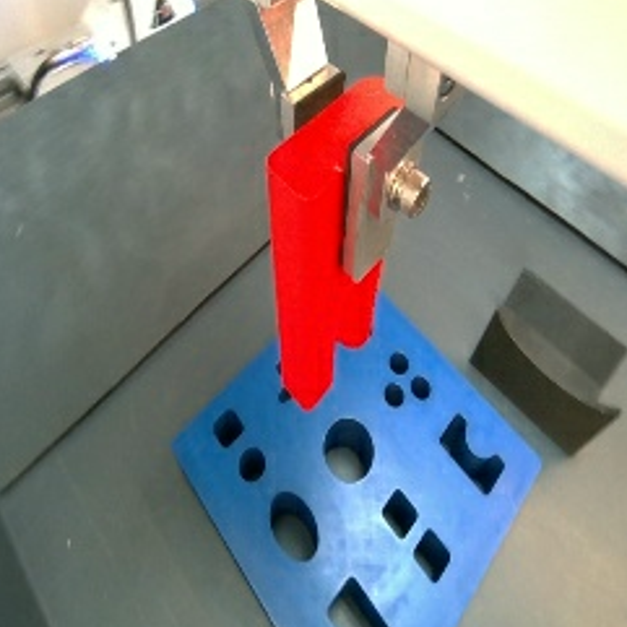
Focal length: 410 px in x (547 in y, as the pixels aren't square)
From where this photo was taken, how far away is the spot at (22, 310)? 14.4 inches
I need to know: is the spot at (386, 464) nearer the camera than the spot at (339, 128) is? no
I need to know which is nearer the camera, the spot at (594, 568) or the spot at (157, 162). the spot at (594, 568)
Tell me how far into the scene the spot at (188, 589) sits, measured from the camera. 13.5 inches
Any idea how far the spot at (22, 310) is from the spot at (113, 508)? 6.3 inches
